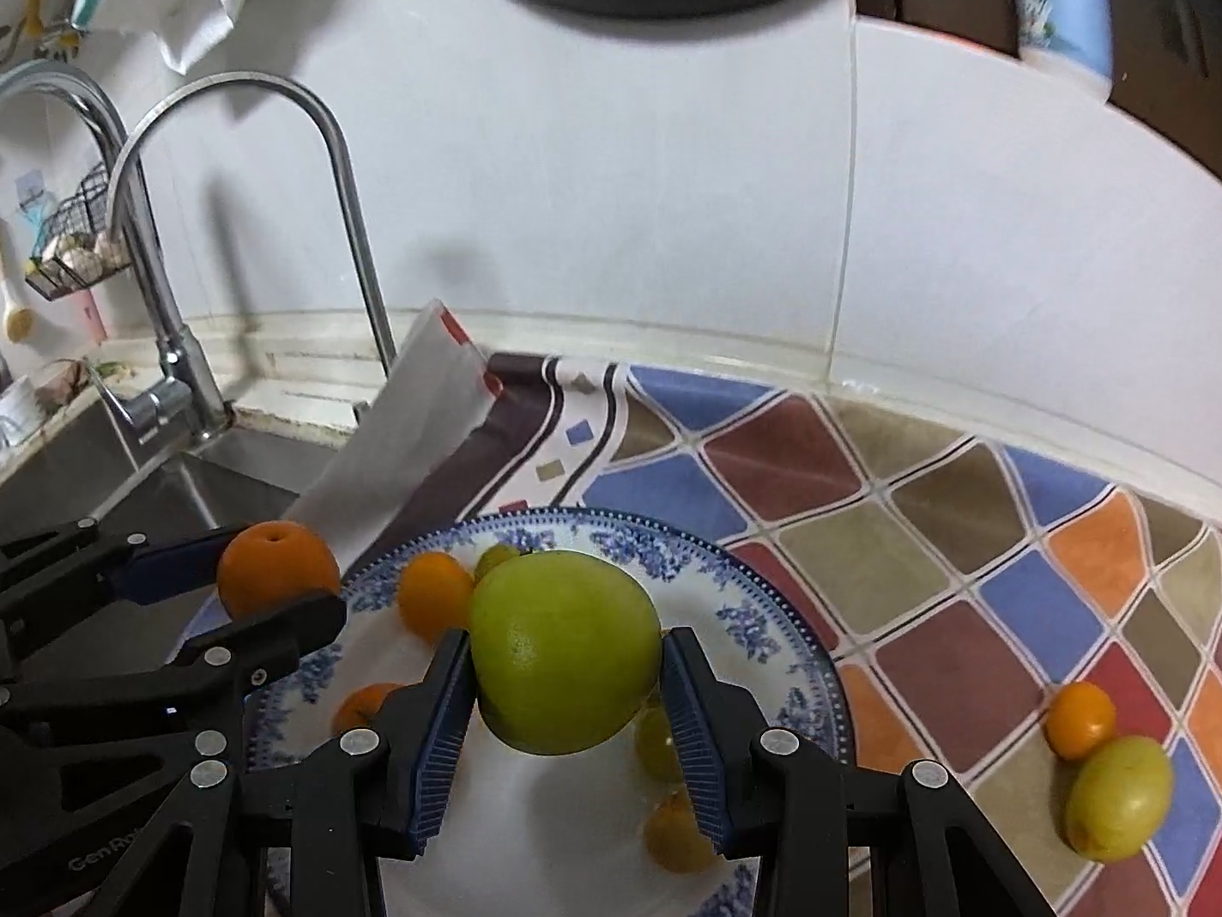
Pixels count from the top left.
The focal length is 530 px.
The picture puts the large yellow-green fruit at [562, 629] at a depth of 10 cm.
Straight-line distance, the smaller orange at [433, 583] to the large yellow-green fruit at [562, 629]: 11 cm.
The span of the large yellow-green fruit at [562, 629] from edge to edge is 4 cm.
